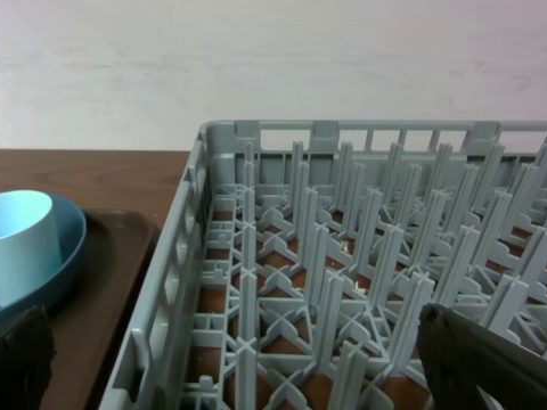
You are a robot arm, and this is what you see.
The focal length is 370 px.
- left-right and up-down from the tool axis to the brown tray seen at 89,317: left by 4.7 inches, down by 5.9 inches
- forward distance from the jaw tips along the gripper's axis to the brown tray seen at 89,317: 7.0 inches
